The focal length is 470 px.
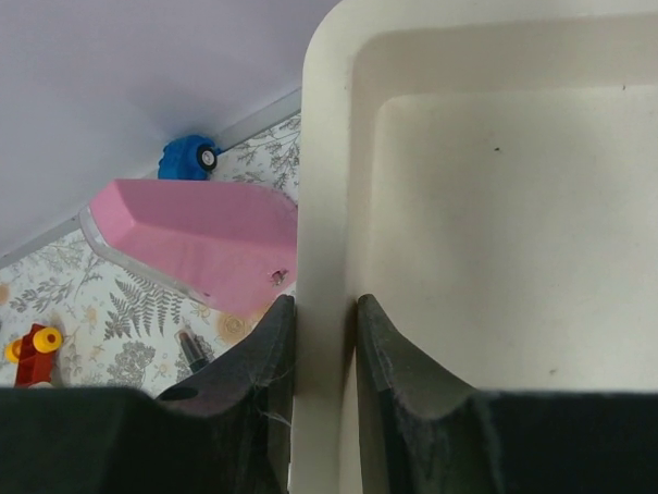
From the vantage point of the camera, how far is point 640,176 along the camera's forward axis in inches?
5.47

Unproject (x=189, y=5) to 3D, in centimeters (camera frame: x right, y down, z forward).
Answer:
(-10.5, -18.2, 35.3)

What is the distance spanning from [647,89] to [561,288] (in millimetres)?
65

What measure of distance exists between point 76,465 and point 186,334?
0.483 m

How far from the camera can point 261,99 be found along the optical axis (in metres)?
0.493

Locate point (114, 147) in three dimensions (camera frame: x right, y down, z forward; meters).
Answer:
(-0.221, -0.103, 0.483)

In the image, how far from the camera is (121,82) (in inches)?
15.85

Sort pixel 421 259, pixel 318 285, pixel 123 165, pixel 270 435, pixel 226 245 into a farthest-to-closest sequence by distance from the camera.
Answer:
pixel 123 165, pixel 226 245, pixel 421 259, pixel 318 285, pixel 270 435

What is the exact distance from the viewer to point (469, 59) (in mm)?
138

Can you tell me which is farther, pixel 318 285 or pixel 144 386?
pixel 144 386

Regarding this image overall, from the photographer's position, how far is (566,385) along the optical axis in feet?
0.458

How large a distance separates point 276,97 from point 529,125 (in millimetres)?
385

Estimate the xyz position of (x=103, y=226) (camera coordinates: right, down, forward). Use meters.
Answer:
(-0.140, -0.013, 0.291)

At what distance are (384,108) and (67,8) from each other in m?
0.282

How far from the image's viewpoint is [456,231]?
0.150 m

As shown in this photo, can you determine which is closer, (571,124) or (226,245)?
(571,124)

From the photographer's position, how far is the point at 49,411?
0.032 m

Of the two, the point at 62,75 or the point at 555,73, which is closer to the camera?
the point at 555,73

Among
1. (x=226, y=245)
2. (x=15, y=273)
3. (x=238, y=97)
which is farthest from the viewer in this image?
(x=15, y=273)

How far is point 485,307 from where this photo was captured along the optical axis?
0.479 feet

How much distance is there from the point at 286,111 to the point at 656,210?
15.81 inches

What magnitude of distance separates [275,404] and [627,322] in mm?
106

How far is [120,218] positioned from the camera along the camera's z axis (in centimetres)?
28.7
